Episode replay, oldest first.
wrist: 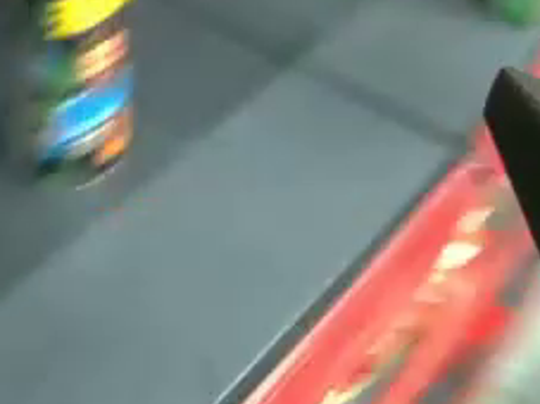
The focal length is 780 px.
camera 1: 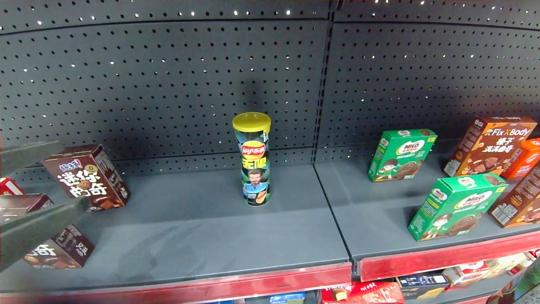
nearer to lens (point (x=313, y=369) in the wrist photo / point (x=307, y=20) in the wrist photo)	point (x=313, y=369) in the wrist photo
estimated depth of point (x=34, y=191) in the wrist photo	43.2cm
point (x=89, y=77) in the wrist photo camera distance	38.6cm
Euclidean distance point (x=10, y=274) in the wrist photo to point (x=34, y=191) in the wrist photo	5.8cm
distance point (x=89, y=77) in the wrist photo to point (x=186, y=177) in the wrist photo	9.6cm
